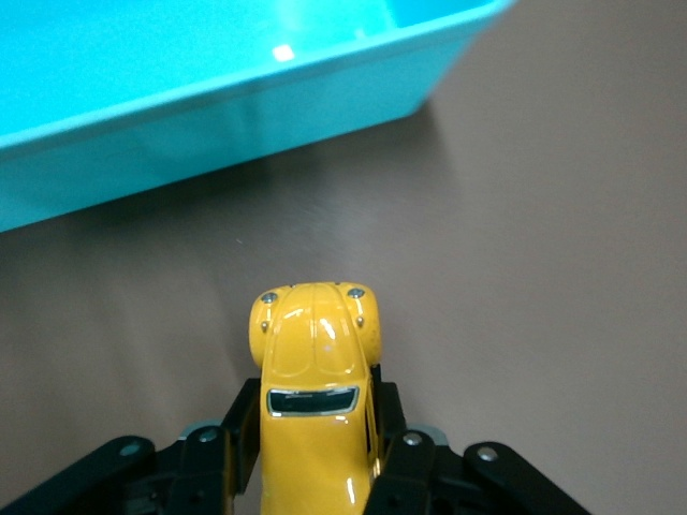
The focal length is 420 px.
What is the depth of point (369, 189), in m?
0.225
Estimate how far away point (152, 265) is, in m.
0.218
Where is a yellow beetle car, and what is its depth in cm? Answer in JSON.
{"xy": [316, 342], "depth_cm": 13.6}
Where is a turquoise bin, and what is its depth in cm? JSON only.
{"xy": [82, 128], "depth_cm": 12.6}
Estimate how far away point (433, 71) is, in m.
0.171
